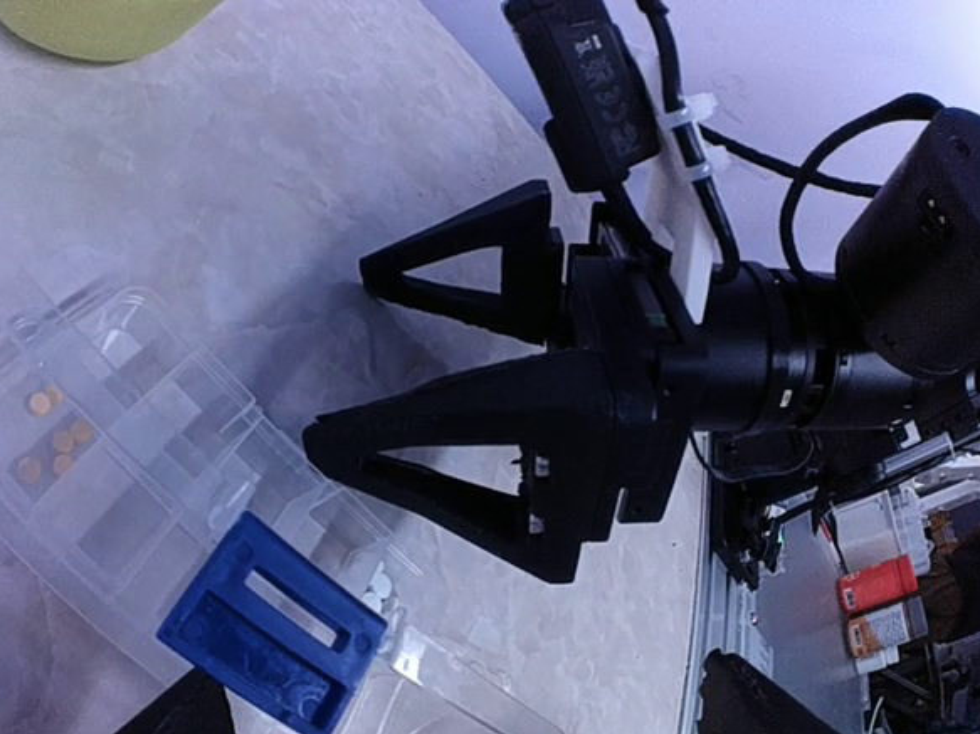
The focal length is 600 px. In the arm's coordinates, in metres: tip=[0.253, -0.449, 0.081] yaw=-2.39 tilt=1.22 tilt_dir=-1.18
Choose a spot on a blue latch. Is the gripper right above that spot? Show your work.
Blue latch: pixel (298, 676)
Going straight down, the gripper lands at: (276, 715)
Error right in the image ≈ -0.021 m, after correcting for the viewing angle (in raw pixels, the point is right of the landing spot)
Error up in the image ≈ 0.004 m
Image right, in the arm's axes = (cos(yaw), sin(yaw)) = (cos(-2.39), sin(-2.39)) = (-0.731, -0.683)
Image up, in the arm's axes = (-sin(yaw), cos(yaw)) = (0.683, -0.731)
Move = error right * image right + error up * image up = -0.021 * (-0.731, -0.683) + 0.004 * (0.683, -0.731) = (0.018, 0.011) m
Target = tip + move = (0.253, -0.449) + (0.018, 0.011) = (0.271, -0.438) m
Length of the move = sqrt(0.018^2 + 0.011^2) = 0.021 m
Lined up (within 0.02 m)? 0.021 >= 0.02, so no
